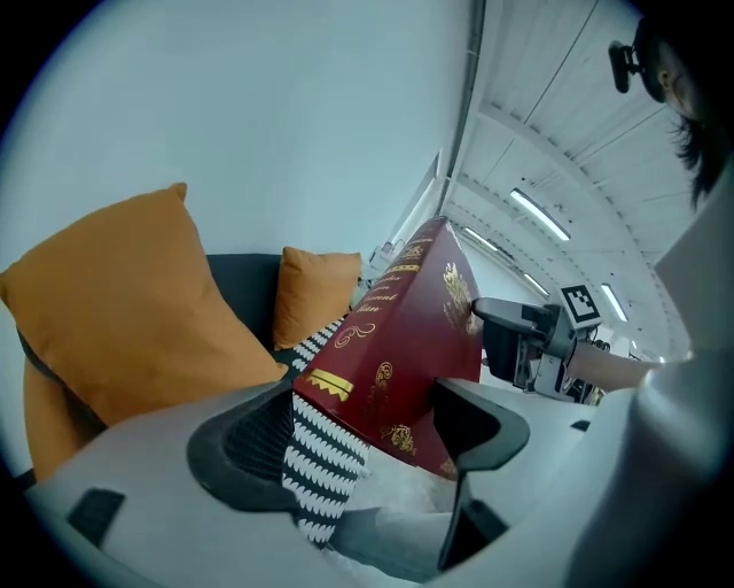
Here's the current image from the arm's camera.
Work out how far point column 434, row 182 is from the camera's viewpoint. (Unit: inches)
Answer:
117.1 inches.
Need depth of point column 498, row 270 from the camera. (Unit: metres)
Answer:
4.434 metres.
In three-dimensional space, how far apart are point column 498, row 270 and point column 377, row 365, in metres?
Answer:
5.901 metres.
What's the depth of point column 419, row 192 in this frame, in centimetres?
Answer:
279.0 centimetres.
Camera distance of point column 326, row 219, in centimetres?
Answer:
77.4 centimetres.
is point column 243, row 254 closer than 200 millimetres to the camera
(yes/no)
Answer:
No.
